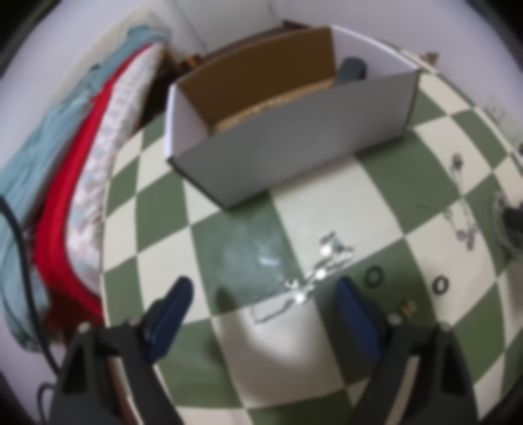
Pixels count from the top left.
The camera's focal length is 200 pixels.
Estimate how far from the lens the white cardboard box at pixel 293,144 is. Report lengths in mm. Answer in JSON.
{"estimate_mm": 121}

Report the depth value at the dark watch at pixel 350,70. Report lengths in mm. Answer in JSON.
{"estimate_mm": 114}

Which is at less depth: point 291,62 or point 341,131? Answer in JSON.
{"estimate": "point 341,131"}

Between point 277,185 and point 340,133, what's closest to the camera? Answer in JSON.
{"estimate": "point 340,133"}

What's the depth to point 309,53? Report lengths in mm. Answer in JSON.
{"estimate_mm": 155}

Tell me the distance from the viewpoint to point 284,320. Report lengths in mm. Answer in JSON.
{"estimate_mm": 121}

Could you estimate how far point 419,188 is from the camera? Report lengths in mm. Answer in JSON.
{"estimate_mm": 121}

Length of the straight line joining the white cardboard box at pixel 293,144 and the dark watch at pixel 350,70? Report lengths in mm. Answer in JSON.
{"estimate_mm": 86}

